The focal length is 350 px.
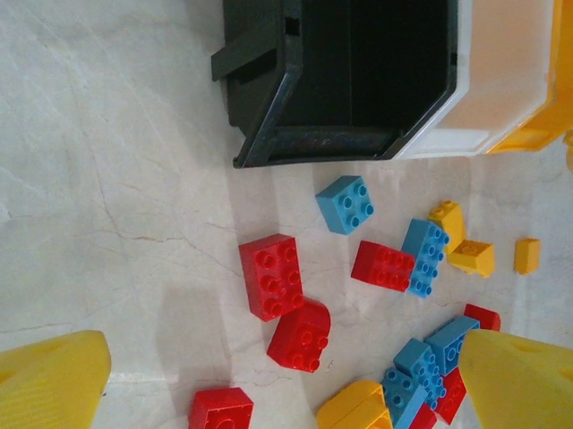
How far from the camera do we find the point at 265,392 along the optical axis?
0.249 metres

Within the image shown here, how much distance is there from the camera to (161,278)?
20.0 centimetres

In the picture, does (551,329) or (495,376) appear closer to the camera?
(495,376)

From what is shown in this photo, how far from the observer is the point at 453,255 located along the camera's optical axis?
350 millimetres

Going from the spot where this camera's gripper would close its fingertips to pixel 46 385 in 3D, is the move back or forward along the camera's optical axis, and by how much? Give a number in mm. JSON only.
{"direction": "back", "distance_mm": 23}

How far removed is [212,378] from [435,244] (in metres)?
0.215

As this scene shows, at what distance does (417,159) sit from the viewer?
1.033ft

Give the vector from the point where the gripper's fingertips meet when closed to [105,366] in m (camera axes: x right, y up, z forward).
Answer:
(-0.047, -0.005, -0.001)

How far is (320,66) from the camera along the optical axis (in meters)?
0.243

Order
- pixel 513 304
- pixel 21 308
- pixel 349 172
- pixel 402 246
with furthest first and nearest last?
1. pixel 513 304
2. pixel 402 246
3. pixel 349 172
4. pixel 21 308

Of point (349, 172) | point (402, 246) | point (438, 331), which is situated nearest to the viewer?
point (349, 172)

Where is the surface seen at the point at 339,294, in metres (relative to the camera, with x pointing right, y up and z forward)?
(0.046, -0.063, 0.279)

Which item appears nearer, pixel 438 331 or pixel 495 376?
pixel 495 376

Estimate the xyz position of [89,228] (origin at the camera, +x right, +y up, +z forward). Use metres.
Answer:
(-0.097, -0.006, 0.177)

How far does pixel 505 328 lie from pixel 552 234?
166mm

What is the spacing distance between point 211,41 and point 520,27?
240 mm

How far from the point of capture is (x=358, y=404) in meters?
0.268

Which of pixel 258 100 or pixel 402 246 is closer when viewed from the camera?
pixel 258 100

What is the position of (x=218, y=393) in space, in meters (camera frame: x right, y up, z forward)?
(-0.039, -0.111, 0.217)

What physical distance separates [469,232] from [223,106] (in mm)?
303

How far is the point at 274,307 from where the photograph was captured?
21.8cm

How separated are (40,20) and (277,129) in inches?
4.63

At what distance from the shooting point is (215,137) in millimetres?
209

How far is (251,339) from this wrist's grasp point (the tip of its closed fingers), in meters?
0.155

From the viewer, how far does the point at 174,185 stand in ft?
0.652

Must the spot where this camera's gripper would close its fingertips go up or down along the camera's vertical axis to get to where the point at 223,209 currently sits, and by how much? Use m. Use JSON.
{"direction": "up", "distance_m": 0.039}
